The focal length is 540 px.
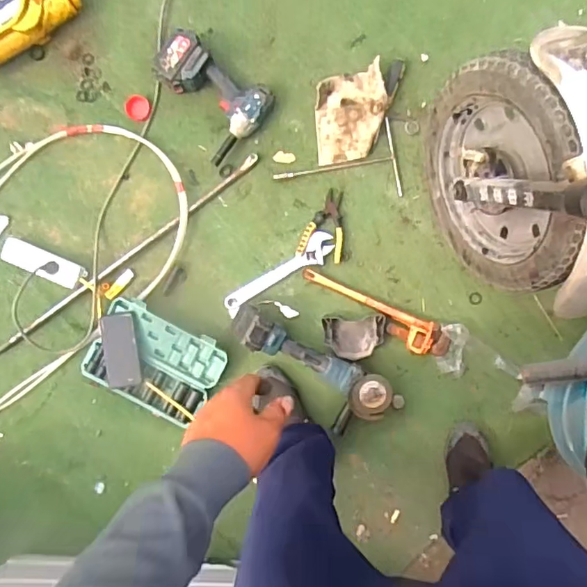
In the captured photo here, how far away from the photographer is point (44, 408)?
1.286m

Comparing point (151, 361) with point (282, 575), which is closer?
point (282, 575)

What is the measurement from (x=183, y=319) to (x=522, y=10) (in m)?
1.076

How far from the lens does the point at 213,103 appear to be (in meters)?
1.284

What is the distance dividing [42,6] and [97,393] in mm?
901

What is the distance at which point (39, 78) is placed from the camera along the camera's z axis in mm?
1334

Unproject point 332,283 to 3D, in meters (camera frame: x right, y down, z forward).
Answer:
(0.093, -0.024, 1.276)

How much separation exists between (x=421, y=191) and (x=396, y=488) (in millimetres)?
715

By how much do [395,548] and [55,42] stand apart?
1482 millimetres

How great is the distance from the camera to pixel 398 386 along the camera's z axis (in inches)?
50.91

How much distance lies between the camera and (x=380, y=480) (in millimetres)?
1305

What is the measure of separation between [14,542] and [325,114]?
124.4 centimetres

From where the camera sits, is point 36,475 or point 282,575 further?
point 36,475

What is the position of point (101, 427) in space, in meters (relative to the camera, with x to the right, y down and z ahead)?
(-0.453, 0.317, 1.281)

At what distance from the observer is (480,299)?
4.188ft

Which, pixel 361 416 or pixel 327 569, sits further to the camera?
pixel 361 416

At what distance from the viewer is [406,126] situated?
50.48 inches

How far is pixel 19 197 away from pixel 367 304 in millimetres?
882

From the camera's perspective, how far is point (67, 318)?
1.304m

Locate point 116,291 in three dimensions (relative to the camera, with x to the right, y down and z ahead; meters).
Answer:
(-0.416, -0.006, 1.273)

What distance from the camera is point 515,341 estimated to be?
4.177 feet
